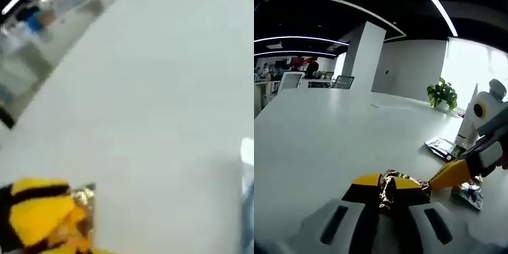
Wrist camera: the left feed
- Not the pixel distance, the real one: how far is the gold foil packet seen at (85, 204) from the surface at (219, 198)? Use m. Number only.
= 0.090
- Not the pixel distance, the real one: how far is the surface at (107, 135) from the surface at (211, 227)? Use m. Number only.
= 0.123
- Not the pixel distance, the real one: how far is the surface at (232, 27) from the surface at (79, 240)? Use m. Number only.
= 0.275
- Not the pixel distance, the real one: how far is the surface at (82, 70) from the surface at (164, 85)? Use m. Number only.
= 0.200
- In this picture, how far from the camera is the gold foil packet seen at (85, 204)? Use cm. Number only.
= 14.0
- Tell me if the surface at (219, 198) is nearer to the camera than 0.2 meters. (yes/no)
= yes
